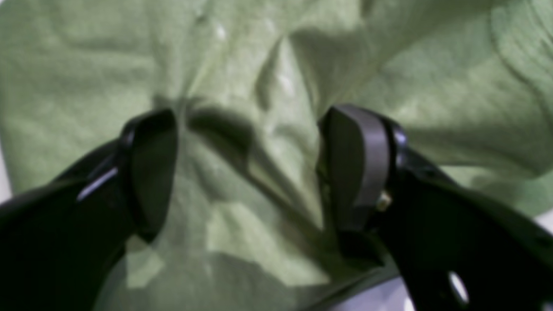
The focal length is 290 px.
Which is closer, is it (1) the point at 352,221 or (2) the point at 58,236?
(2) the point at 58,236

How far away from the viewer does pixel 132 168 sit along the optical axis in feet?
0.25

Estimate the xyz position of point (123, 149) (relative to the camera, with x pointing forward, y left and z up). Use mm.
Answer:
(75, 41, 2)

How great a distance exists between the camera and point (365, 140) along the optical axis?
78 mm

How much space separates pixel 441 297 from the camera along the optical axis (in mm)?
69

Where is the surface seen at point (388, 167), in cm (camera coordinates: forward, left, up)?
(7.8, -2.9, -0.3)

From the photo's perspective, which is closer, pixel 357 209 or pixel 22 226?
pixel 22 226

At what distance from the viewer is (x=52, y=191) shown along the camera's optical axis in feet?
0.19

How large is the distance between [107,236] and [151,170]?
2.2cm

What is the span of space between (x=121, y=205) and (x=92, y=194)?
11mm

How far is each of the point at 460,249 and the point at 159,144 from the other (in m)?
0.09

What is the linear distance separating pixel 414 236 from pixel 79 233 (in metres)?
0.08

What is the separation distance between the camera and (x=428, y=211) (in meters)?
0.07

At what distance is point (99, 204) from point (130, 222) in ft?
0.05

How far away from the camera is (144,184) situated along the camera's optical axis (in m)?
0.08

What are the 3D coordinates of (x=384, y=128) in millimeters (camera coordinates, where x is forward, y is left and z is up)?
(80, -29, 7)

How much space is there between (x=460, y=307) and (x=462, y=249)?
0.043 ft

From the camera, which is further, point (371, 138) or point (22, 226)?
point (371, 138)

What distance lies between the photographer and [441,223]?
6.8 centimetres

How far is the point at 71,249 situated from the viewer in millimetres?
63

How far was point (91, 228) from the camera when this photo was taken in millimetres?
68
